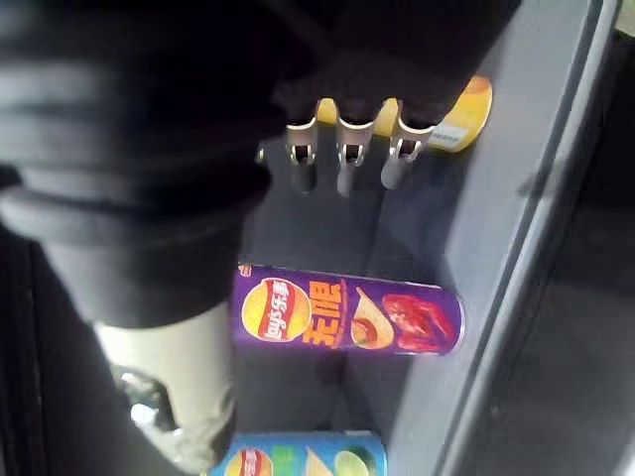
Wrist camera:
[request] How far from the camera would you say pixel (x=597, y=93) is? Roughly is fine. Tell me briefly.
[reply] 15 centimeters from the camera.
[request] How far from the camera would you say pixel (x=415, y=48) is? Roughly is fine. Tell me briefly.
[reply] 6 centimeters from the camera.
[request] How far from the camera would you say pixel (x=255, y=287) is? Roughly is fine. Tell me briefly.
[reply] 18 centimeters from the camera.
